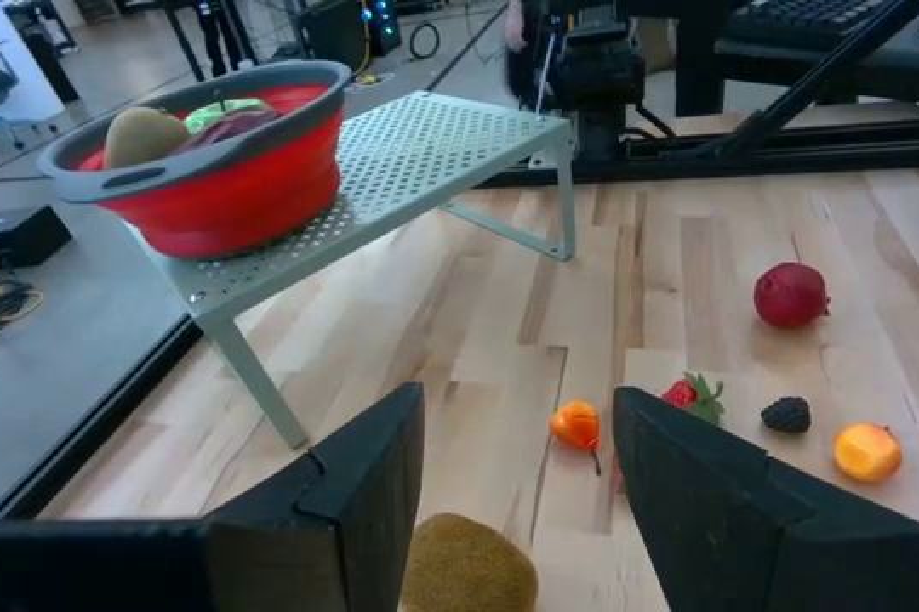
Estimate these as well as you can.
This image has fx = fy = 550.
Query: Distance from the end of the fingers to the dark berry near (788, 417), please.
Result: approx. 29.1cm
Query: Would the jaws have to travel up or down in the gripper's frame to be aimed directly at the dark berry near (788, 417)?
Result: down
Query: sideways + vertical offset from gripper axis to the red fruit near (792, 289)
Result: 21.6cm right; 6.2cm down
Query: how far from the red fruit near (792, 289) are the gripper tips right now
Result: approx. 35.3cm
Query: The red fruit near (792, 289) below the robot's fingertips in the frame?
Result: no
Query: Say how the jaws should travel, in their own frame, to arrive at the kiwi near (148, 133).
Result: 21.3cm left; 4.3cm up; 26.4cm forward
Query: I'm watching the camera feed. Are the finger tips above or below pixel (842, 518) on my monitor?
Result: above
